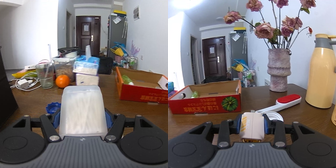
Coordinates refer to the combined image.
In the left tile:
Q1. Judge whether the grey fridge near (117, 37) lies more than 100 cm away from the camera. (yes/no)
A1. yes

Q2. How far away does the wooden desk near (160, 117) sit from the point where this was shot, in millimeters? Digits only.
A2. 250

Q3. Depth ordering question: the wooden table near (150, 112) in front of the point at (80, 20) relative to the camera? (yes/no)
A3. yes

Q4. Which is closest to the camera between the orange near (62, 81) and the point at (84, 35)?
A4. orange near (62, 81)

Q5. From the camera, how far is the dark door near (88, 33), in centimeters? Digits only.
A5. 416.8

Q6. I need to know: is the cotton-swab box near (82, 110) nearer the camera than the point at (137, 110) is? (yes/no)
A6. yes

